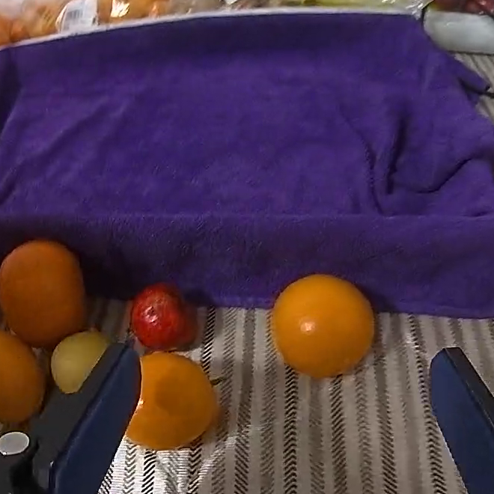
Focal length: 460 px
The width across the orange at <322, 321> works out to 3 centimeters.
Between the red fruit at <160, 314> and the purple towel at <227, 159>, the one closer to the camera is the red fruit.
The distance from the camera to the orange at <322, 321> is 14 centimeters.
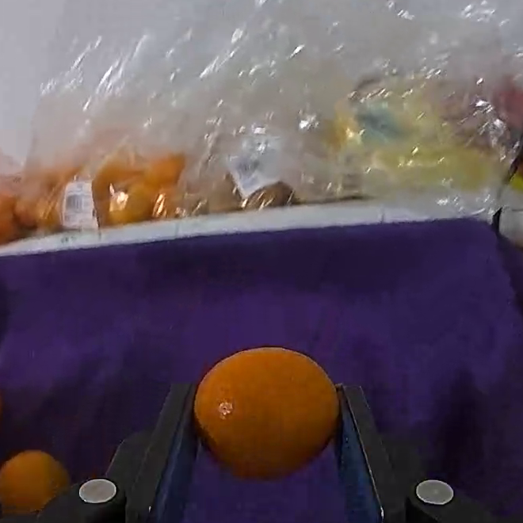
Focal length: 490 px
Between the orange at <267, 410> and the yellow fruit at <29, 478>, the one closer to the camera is the orange.
